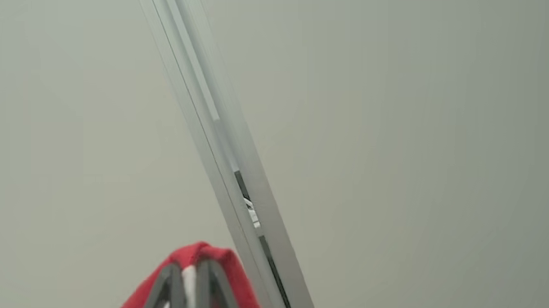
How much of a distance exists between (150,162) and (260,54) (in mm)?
216

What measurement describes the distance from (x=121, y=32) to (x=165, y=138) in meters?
0.166

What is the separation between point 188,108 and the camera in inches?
23.51

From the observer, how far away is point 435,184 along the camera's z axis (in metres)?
0.565

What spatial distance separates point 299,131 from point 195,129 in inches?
5.77

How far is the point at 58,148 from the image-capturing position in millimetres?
611

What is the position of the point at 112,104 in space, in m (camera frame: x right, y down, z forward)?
(-0.244, -0.078, 0.605)

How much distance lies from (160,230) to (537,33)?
530mm

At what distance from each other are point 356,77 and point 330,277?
268 millimetres

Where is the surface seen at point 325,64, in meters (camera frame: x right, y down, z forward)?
(0.061, -0.112, 0.581)

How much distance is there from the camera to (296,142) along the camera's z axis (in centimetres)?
58.4

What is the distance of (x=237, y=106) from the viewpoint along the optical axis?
1.941 feet

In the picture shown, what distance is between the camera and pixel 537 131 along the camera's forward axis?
0.555 m

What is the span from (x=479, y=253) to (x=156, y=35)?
1.708ft

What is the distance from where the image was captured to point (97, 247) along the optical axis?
0.604m

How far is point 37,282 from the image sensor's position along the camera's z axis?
0.610 meters

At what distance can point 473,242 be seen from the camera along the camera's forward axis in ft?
1.833

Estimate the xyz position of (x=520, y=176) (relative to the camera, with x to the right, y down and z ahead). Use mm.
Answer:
(292, 31, 555)
